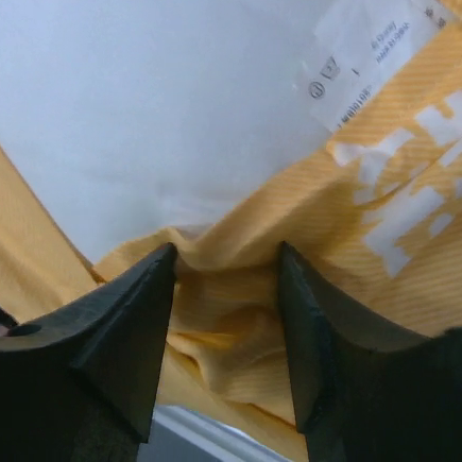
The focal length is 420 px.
Input: Which way should the camera pan to push the small white tag at (x=408, y=16) further from the centre of the view, left or right?
Output: left
Input: To bring the white pillow at (x=130, y=77) to the middle of the view, should the image content be dragged left or right?
Output: right
